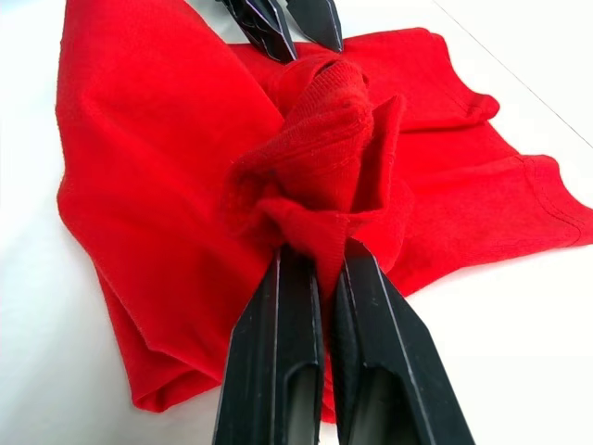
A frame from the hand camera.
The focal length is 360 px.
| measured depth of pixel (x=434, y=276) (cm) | 15.9 |
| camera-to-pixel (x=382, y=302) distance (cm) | 6.4 |
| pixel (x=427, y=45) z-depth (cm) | 25.8 |
